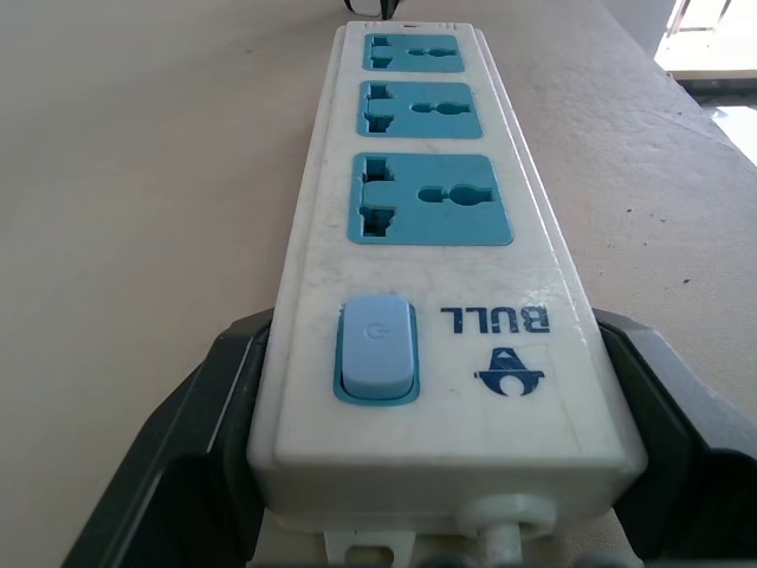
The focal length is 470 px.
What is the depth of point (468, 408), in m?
0.066
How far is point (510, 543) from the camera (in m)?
0.066
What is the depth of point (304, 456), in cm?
6.1
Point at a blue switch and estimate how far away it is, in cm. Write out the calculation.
Position in the image: (379, 349)
Endpoints: (336, 349), (418, 349)
Span in the image = 418 - 336 = 82 px
Real span ≈ 1.2 cm
Depth = focal length · real span / span in the image = 470 · 1.2 / 82 = 6.9 cm
